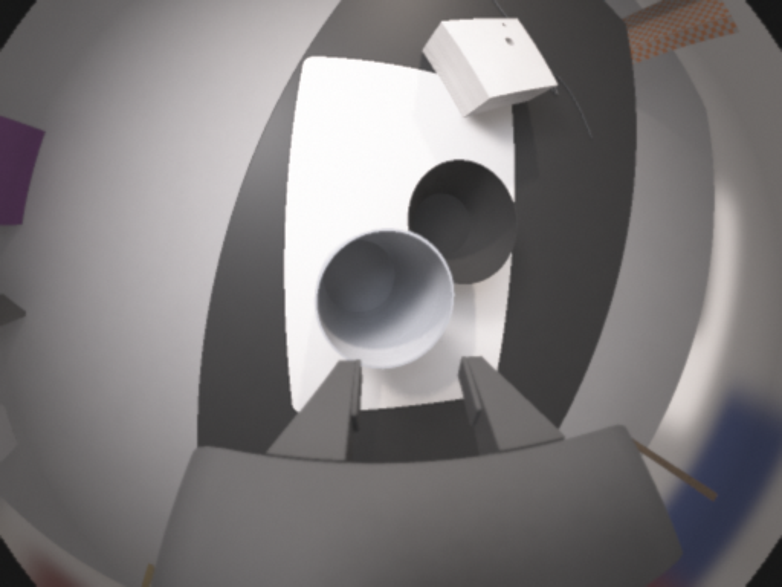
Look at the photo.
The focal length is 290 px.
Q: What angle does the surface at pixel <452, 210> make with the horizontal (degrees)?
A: 0
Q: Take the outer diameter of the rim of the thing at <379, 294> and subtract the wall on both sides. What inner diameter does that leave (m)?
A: 0.09
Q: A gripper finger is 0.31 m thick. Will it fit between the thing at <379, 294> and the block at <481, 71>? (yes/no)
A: No.
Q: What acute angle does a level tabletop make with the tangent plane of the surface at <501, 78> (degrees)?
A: 0
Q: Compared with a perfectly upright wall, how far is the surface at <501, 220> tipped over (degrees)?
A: 22
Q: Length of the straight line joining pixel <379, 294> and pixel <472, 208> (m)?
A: 0.15
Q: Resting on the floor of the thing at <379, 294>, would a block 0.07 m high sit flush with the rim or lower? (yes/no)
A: Yes.
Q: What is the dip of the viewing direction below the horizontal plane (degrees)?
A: 72
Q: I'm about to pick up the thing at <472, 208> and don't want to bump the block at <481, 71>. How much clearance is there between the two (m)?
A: 0.08
